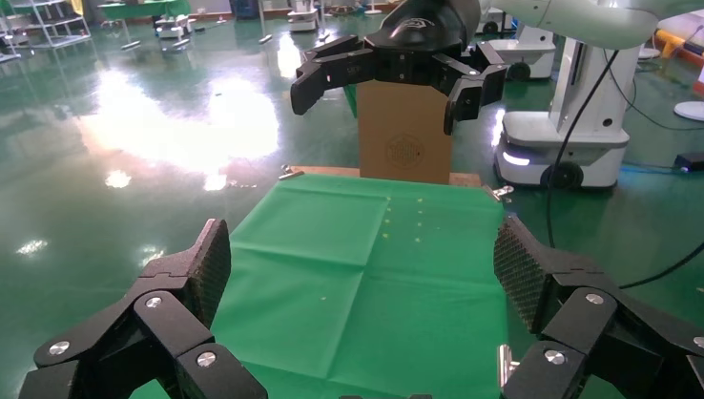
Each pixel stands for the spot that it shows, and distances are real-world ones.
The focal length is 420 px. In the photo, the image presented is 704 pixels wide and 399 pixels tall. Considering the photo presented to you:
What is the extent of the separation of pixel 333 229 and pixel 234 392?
2.854 ft

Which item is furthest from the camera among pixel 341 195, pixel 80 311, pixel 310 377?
pixel 80 311

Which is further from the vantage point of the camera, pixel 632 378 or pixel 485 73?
pixel 485 73

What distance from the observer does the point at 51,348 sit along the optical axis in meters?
0.089

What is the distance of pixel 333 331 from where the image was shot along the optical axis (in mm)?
701

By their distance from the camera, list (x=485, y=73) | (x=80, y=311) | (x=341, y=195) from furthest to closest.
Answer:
(x=80, y=311)
(x=341, y=195)
(x=485, y=73)

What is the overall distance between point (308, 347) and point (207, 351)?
2.027 feet

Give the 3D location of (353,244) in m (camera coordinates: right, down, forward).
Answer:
(0.002, 0.099, 0.902)

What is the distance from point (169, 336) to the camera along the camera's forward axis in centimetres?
9.2

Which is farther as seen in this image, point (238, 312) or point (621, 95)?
point (621, 95)

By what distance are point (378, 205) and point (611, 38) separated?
61.4 cm

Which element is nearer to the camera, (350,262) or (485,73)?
(485,73)

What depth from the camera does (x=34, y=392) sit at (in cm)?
7.6

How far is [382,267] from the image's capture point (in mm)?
845

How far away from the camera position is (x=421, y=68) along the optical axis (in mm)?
315

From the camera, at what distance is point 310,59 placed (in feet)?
1.013

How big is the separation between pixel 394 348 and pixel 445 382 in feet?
0.305

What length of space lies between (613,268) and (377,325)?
119.7 centimetres

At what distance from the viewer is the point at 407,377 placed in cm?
63.5

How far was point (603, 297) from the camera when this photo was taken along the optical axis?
0.108 meters

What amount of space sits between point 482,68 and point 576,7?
0.300 meters

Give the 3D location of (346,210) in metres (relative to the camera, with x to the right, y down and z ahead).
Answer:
(-0.014, 0.027, 1.014)

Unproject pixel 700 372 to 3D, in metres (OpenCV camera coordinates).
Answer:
(0.070, 0.035, 0.085)
